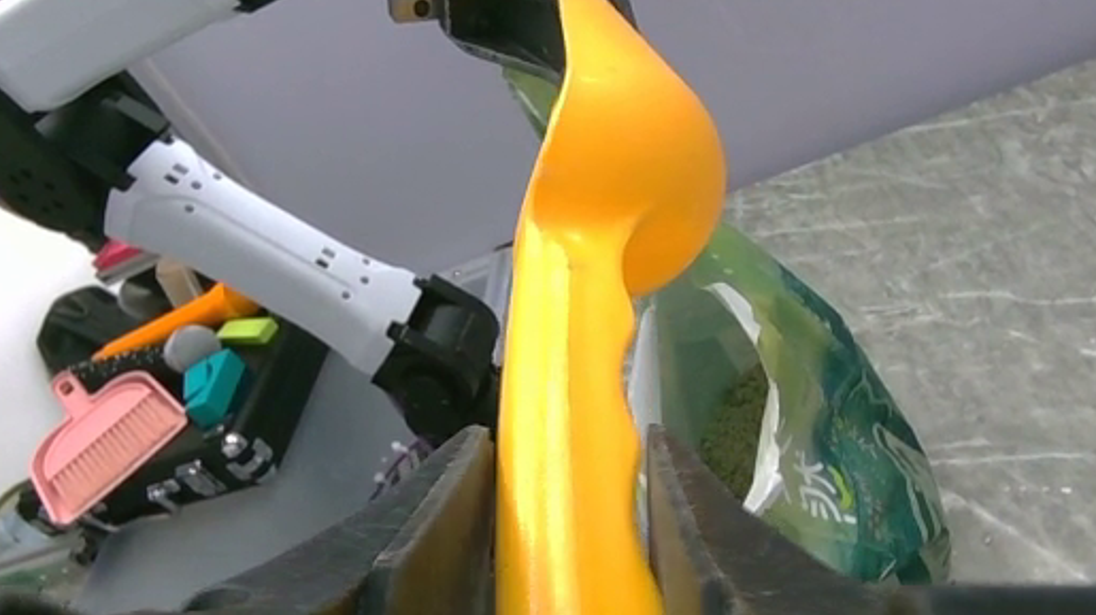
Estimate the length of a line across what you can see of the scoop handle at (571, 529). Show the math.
True size: about 2.1 cm
Edges: (498, 532), (636, 527)
Size in pixels = sqrt((636 - 498)^2 + (532 - 527)^2) = 138 px
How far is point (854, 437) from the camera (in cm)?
39.5
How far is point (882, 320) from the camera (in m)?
0.594
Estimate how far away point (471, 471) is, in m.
0.127
